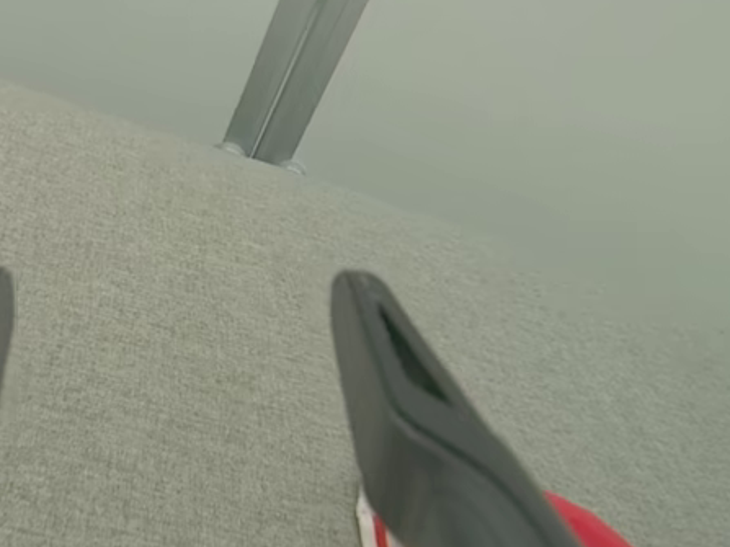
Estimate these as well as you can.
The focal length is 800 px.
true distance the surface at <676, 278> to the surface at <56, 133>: 29.6in
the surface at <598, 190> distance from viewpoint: 34.7in
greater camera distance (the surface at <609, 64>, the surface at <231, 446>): the surface at <609, 64>
